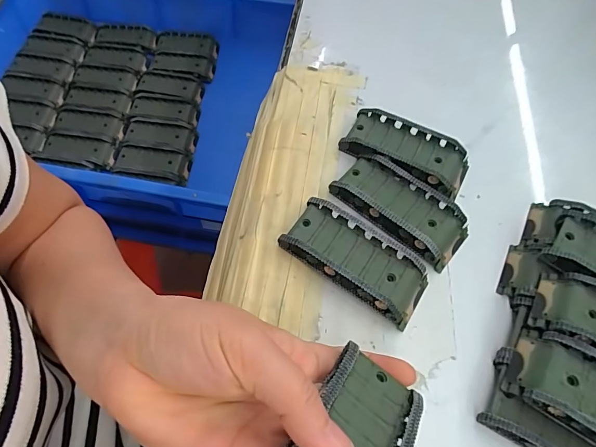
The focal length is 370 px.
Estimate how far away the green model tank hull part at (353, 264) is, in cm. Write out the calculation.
Endpoints: (299, 217), (419, 300)
Real span ≈ 9.8 cm
Apparent span = √((419 - 299)² + (300 - 217)²) = 146 px
Distance = focal length · real span / apparent span = 370 · 9.8 / 146 = 24.8 cm
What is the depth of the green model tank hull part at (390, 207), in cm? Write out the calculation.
Endpoints: (350, 167), (459, 247)
Real span ≈ 10.0 cm
Apparent span = √((459 - 350)² + (247 - 167)²) = 135 px
Distance = focal length · real span / apparent span = 370 · 10.0 / 135 = 27.4 cm
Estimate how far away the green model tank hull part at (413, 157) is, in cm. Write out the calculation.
Endpoints: (352, 125), (465, 175)
Real span ≈ 9.9 cm
Apparent span = √((465 - 352)² + (175 - 125)²) = 124 px
Distance = focal length · real span / apparent span = 370 · 9.9 / 124 = 29.5 cm
